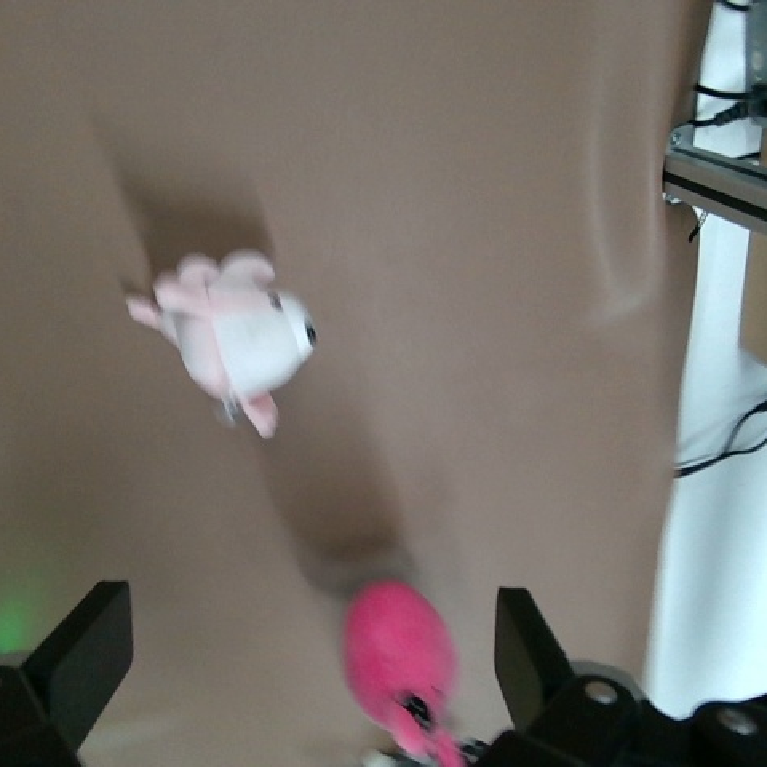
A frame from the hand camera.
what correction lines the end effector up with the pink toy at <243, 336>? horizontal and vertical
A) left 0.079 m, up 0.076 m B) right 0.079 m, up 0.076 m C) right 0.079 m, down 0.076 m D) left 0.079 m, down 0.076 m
A)

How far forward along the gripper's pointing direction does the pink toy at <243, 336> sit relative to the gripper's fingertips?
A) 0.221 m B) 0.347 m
B)

